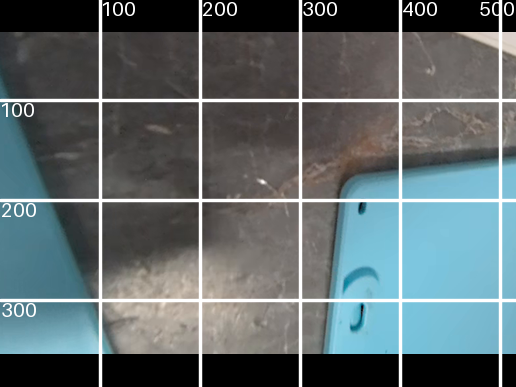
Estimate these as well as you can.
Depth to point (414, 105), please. Approximately 4.9 inches.
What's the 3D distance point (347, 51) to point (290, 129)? Approximately 1.0 inches.
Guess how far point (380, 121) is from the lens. Approximately 4.9 inches.
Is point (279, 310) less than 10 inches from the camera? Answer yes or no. Yes.
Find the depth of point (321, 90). Approximately 4.5 inches.
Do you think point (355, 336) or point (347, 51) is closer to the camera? Point (347, 51).
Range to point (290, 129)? Approximately 4.5 inches.
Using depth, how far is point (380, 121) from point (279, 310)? Approximately 2.4 inches.
